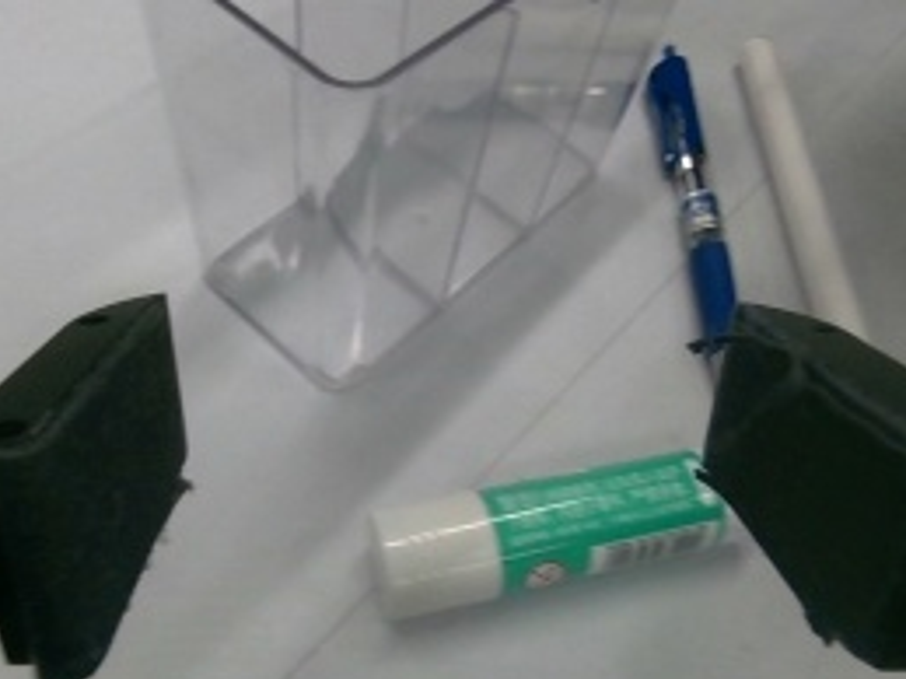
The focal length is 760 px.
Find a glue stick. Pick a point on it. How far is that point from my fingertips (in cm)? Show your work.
Where the fingertips would meet: at (429, 387), depth ≈ 10.8 cm
Glue stick: at (473, 547), depth ≈ 16.7 cm
Forward = object depth - fingertip depth = 16.7 - 10.8 = 5.9 cm
Right of the fingertips ≈ 1.2 cm
Down from the fingertips ≈ 3.3 cm
Total distance = √(forward² + right² + down²) = √(5.9² + 1.2² + 3.3²) = 6.9 cm
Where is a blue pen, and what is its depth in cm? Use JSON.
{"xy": [669, 92], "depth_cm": 26.3}
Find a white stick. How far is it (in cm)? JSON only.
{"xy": [767, 96], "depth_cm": 26.5}
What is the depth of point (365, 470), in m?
0.199
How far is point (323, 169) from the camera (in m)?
0.141
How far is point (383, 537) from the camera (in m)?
0.167
